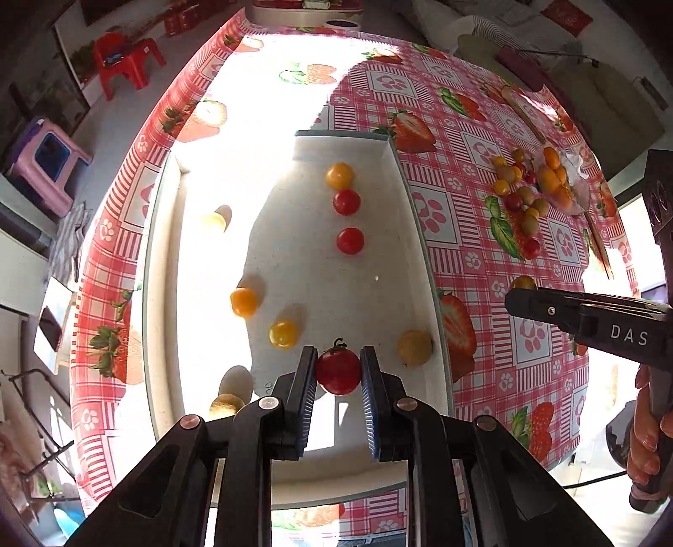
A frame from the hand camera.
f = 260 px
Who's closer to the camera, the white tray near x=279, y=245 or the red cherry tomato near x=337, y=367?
the red cherry tomato

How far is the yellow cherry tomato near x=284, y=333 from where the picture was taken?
6.7 inches

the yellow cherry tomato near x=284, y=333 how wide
0.8 inches

